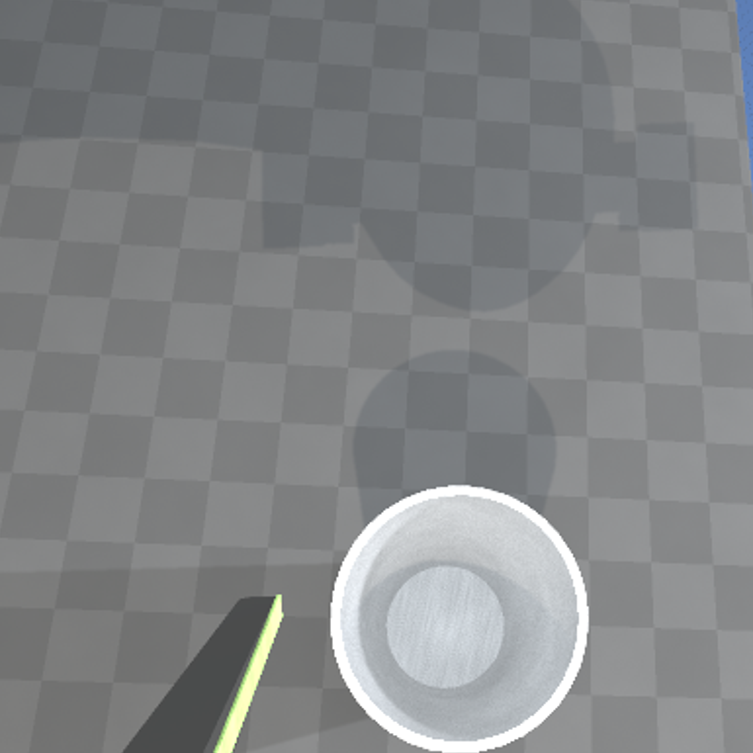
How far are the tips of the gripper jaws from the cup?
213 mm
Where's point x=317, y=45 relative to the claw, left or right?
Left
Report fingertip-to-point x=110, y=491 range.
274 mm
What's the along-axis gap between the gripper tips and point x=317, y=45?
352 mm
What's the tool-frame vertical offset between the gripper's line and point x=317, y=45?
121 mm up
